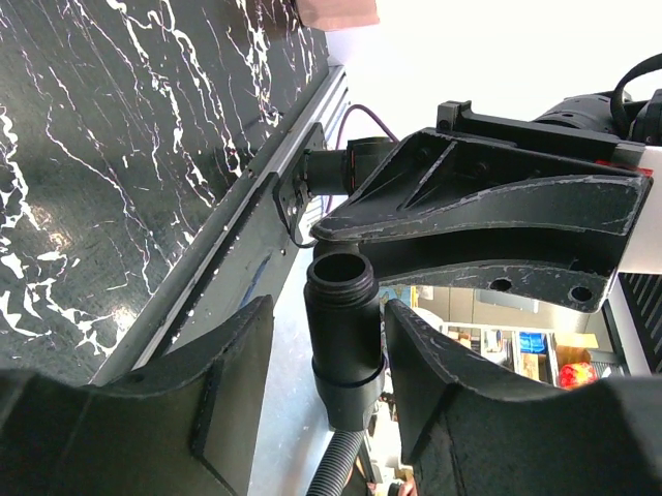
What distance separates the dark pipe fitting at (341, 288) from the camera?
11.6 cm
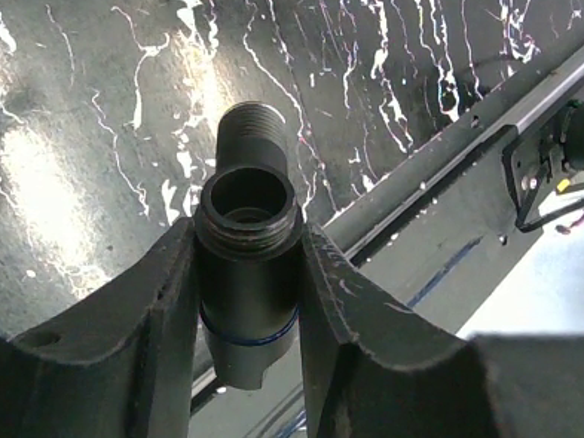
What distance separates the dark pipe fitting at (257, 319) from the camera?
13.3 cm
